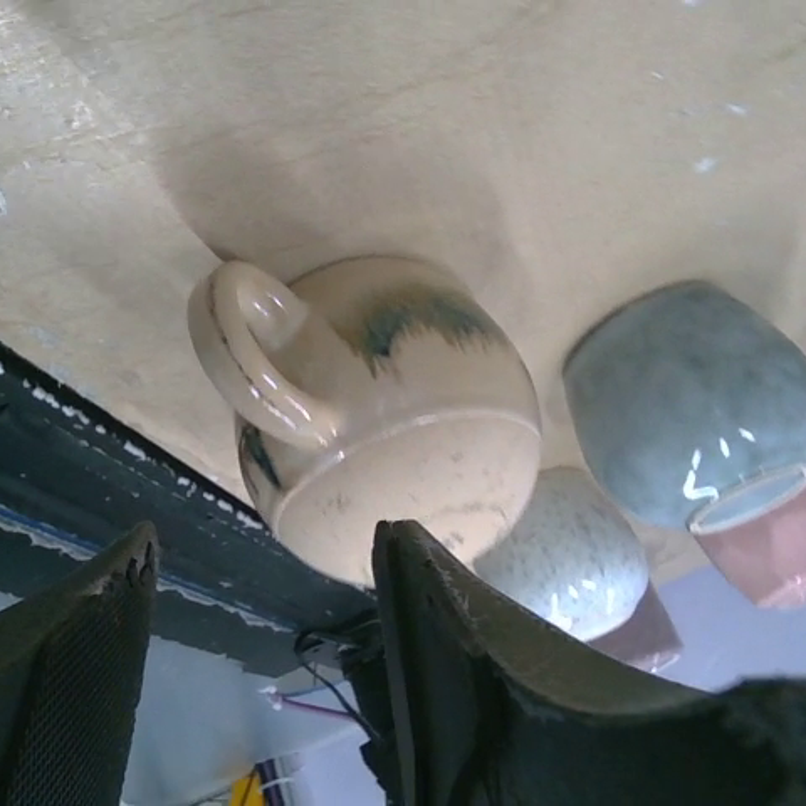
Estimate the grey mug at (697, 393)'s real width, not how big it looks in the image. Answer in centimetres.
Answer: About 9.2 centimetres.
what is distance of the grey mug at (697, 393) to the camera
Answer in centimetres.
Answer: About 27.4 centimetres.
